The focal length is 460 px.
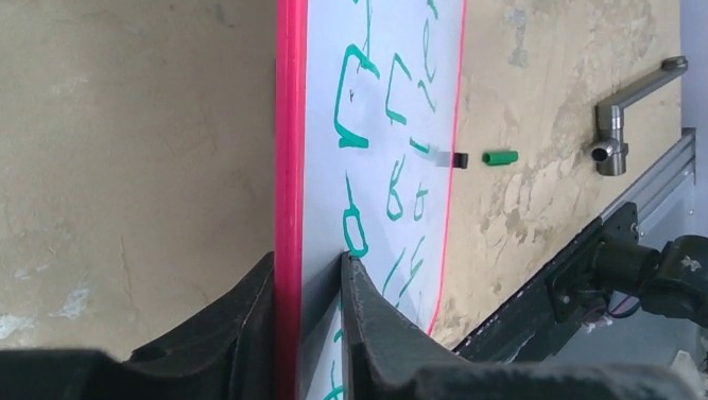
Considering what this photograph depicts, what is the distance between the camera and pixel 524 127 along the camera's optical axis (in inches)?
18.73

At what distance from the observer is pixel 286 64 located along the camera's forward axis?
108 millimetres

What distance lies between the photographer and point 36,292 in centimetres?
24.6

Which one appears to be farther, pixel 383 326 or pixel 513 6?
pixel 513 6

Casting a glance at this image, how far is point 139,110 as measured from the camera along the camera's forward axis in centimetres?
25.9

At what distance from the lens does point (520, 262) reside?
0.52 meters

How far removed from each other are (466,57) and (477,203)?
0.458 ft

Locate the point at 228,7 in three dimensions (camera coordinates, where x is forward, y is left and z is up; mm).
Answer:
(277, 78, 120)

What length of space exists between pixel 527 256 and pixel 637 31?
322mm

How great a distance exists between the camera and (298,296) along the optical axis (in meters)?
0.12

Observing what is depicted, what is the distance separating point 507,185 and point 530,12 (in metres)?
0.17

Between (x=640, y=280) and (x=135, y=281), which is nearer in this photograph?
(x=135, y=281)

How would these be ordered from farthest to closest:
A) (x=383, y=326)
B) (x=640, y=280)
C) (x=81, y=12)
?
1. (x=640, y=280)
2. (x=81, y=12)
3. (x=383, y=326)

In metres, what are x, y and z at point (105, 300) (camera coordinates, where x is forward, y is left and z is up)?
(0.269, 0.150, -0.061)

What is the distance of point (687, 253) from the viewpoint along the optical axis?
1.628 ft

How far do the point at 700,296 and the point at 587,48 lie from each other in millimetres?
286

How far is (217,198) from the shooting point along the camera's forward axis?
297mm

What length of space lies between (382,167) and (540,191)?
0.39 meters

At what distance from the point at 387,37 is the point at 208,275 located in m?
0.21

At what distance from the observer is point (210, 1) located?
0.27 metres

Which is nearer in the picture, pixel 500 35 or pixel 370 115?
pixel 370 115

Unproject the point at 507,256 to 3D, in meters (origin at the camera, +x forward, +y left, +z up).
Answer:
(0.502, -0.166, -0.061)

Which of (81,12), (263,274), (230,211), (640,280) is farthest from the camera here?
(640,280)
